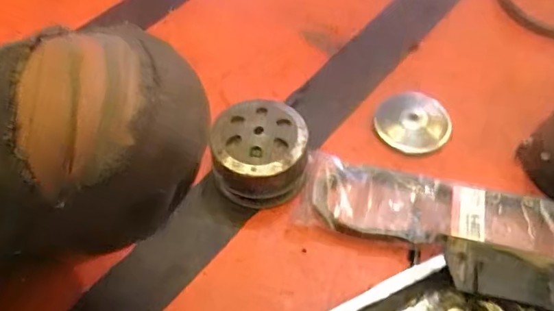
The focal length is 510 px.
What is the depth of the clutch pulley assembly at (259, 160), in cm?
69.4
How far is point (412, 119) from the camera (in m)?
0.758
